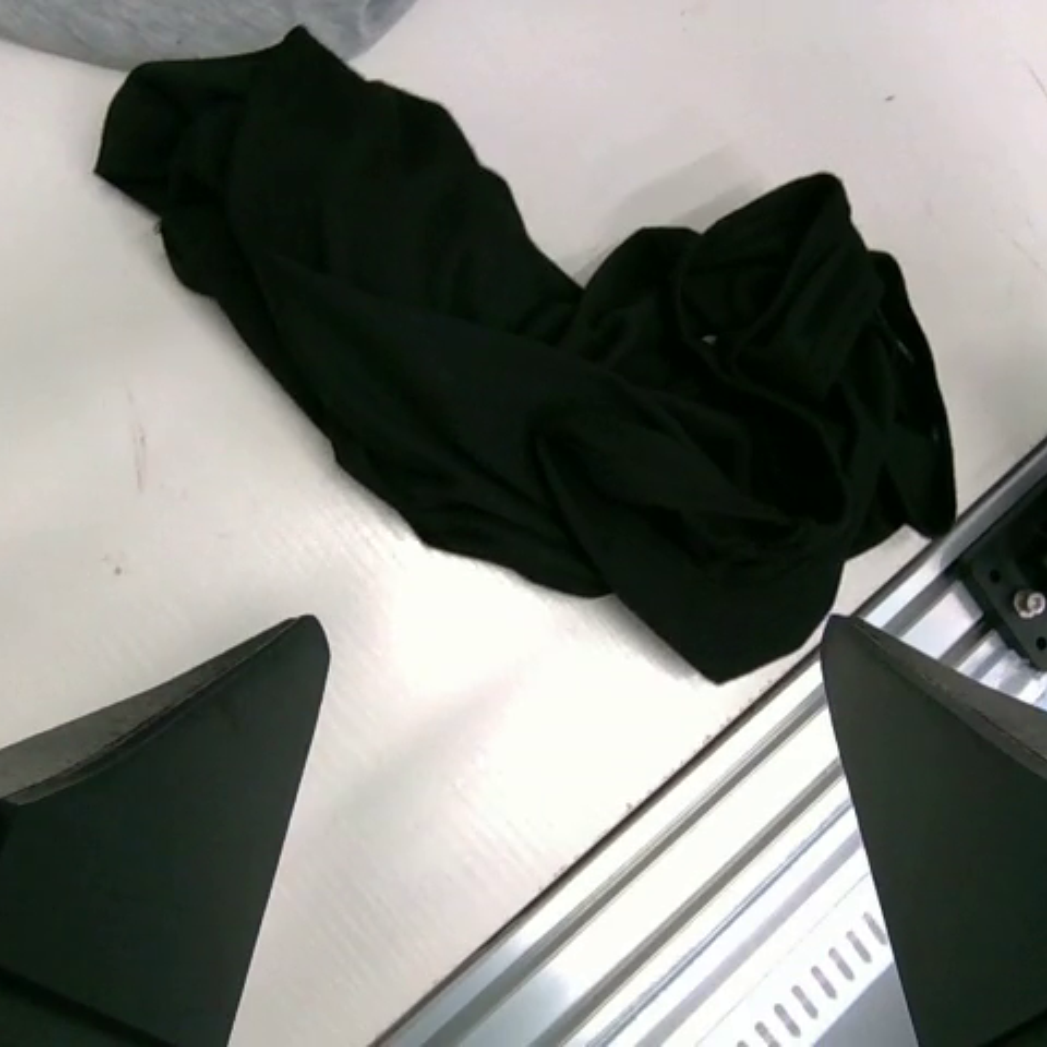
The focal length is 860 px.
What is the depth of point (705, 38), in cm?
39.9
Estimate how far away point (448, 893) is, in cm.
33.6
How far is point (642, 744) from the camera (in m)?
0.361
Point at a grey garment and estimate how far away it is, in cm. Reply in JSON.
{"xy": [123, 33], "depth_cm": 33.0}
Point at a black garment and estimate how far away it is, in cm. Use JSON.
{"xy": [326, 201], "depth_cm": 29.0}
